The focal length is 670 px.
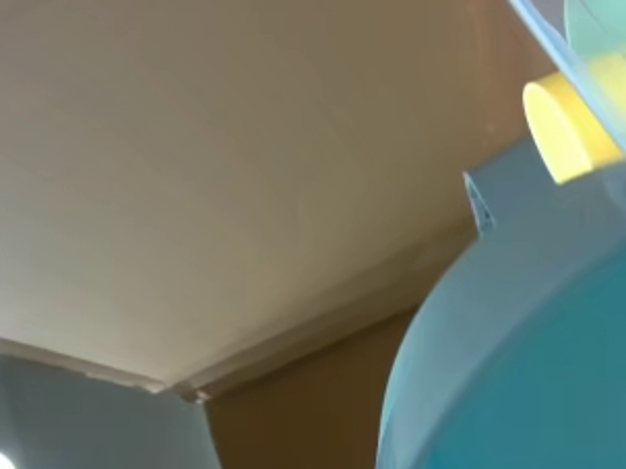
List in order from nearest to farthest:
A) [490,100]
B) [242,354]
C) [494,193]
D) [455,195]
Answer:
[494,193]
[490,100]
[455,195]
[242,354]

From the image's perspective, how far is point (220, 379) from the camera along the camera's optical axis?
1474 millimetres

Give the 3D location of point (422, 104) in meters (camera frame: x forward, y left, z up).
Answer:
(0.861, -0.142, 0.165)

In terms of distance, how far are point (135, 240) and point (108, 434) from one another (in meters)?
2.653

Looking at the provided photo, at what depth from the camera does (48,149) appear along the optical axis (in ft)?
2.322

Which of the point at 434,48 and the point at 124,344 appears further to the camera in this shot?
the point at 124,344

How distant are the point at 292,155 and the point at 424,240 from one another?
0.434m

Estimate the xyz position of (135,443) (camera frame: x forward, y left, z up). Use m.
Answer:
(3.235, 0.846, -1.007)

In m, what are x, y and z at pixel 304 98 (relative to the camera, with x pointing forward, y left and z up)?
(0.779, 0.007, 0.153)

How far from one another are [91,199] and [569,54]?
0.682 meters

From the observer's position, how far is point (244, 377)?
1.473m

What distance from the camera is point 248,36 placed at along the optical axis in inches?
26.56

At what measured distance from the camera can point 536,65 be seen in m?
0.615

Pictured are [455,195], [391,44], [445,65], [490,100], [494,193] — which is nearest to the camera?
[494,193]

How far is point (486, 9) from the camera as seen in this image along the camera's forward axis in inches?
26.62

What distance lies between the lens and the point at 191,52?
668 mm

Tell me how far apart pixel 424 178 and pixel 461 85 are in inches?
7.73

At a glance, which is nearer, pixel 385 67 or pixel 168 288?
pixel 385 67

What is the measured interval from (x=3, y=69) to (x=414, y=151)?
20.96 inches

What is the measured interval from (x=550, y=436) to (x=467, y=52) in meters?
0.743

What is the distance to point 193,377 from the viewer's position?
1413 millimetres

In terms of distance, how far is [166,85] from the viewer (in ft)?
2.266

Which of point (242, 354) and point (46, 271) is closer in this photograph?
point (46, 271)
